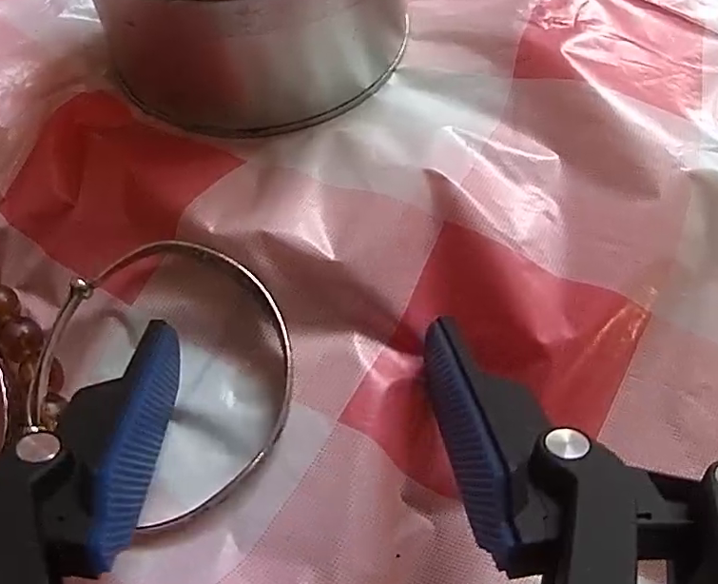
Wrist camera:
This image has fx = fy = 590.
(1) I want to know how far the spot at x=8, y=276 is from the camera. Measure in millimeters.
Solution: The spot at x=8, y=276 lies at roughly 132mm from the camera.
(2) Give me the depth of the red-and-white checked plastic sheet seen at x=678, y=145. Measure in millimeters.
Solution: From the viewpoint of this photo, the red-and-white checked plastic sheet seen at x=678, y=145 is 131mm away.
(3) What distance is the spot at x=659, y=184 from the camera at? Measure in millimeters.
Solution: The camera sees the spot at x=659, y=184 at a depth of 127mm.
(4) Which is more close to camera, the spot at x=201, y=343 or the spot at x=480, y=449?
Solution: Between the spot at x=201, y=343 and the spot at x=480, y=449, the one more in the foreground is the spot at x=480, y=449.
